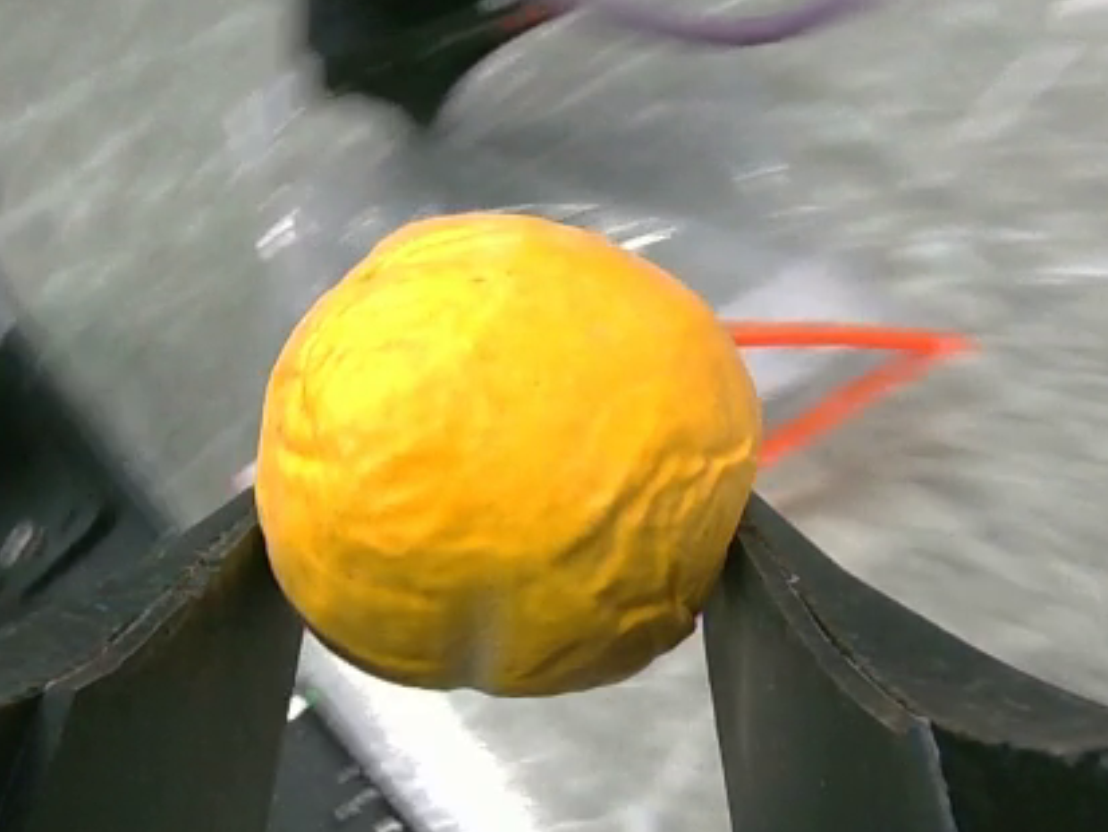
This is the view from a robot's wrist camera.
Prompt: If the image were flipped top-to-bottom, would the orange zip strip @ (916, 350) lie to the left or right of the yellow fruit @ (511, 430)?
A) right
B) left
Response: A)

Prompt: If the camera image is displayed rotated a half-turn, which side, left or right, would the orange zip strip be on relative to the yellow fruit @ (511, 430)?
A) right
B) left
Response: B)

